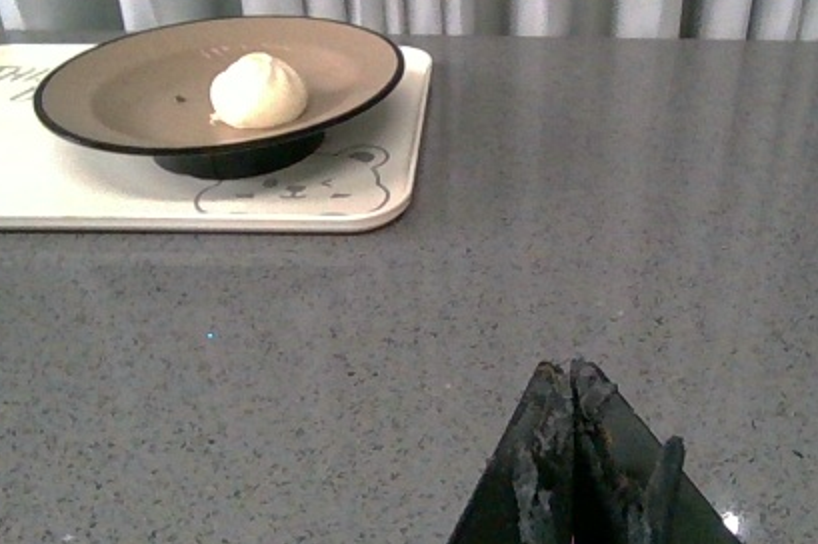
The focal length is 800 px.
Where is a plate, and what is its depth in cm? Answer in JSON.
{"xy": [133, 95], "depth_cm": 51.8}
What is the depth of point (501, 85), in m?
0.62
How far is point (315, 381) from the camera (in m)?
0.34
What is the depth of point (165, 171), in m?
0.49
